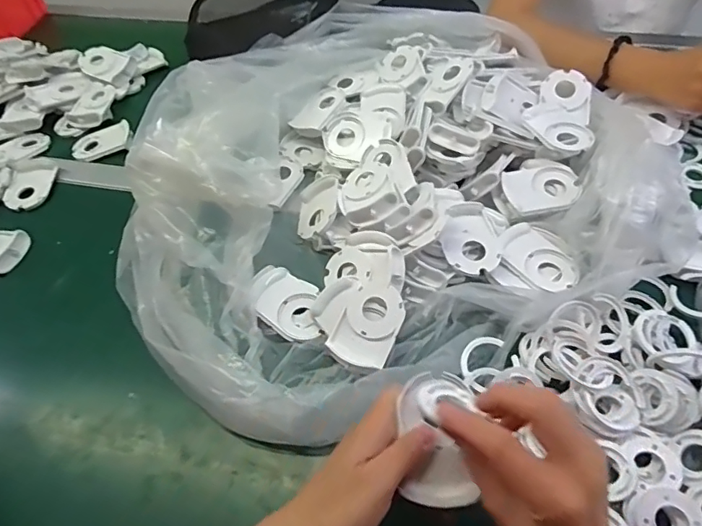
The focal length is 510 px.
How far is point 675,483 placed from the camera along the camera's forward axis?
38.6cm

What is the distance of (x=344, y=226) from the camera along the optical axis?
1.854 feet

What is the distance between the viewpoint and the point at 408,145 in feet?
1.87

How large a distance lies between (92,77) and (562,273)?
741 mm

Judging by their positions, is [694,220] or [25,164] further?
[25,164]

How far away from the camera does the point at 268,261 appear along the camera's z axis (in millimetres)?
545

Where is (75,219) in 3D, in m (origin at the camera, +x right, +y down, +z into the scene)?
(-0.336, -0.053, 0.617)

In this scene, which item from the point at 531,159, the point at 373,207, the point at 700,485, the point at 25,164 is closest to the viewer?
the point at 700,485

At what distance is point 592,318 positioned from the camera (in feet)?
1.52

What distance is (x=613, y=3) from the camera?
2.901ft

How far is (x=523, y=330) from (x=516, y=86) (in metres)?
0.33

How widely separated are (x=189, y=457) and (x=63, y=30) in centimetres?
98.7

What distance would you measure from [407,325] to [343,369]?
74 millimetres

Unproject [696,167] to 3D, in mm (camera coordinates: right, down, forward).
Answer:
(416, -116, 613)

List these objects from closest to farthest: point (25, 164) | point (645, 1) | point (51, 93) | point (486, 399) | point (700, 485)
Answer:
point (486, 399), point (700, 485), point (25, 164), point (51, 93), point (645, 1)

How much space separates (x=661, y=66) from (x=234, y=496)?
2.163 feet

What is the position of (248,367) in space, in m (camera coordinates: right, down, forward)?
(-0.091, 0.092, 0.450)

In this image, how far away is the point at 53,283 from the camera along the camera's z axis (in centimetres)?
56.3

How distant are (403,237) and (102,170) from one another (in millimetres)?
461

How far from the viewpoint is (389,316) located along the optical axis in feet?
1.54

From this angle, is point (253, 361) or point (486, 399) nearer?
point (486, 399)

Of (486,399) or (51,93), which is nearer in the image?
(486,399)

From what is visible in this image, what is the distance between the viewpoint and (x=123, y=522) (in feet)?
1.32
